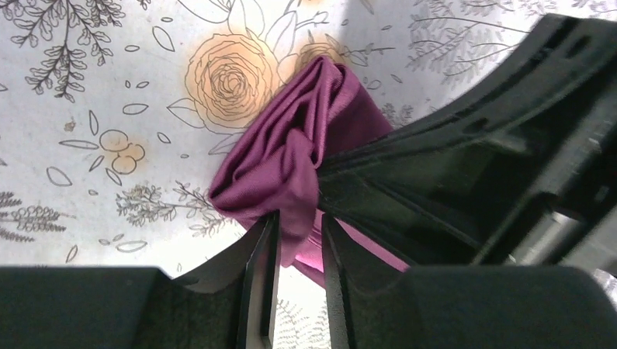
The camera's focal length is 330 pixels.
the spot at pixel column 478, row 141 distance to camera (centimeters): 11.0
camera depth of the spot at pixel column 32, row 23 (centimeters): 10.2
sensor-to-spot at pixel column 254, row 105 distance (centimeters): 14.5
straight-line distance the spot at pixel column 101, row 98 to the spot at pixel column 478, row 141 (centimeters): 13.1
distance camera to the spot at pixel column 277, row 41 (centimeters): 14.1
